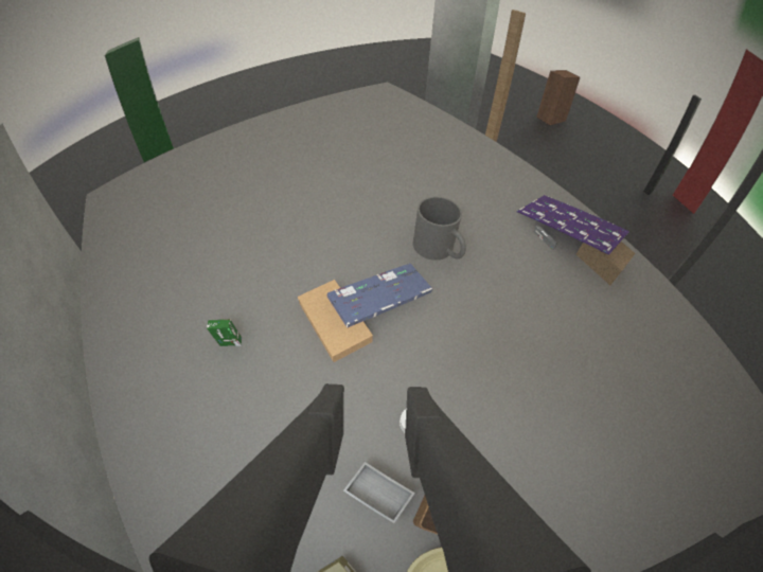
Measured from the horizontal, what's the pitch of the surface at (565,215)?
17°
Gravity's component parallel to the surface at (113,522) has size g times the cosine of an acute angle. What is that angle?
0°
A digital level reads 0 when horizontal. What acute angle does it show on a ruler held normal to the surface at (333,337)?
90°
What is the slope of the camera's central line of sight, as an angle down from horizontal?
53°
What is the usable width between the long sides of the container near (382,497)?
4.0 cm
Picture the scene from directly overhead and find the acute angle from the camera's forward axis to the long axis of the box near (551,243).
32°
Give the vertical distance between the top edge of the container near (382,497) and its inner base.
3.8 cm
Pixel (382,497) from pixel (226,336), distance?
32.1 cm
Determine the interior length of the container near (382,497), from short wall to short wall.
6.7 cm
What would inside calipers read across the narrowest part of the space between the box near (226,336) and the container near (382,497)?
26.5 cm
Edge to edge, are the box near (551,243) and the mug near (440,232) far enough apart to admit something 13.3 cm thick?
yes
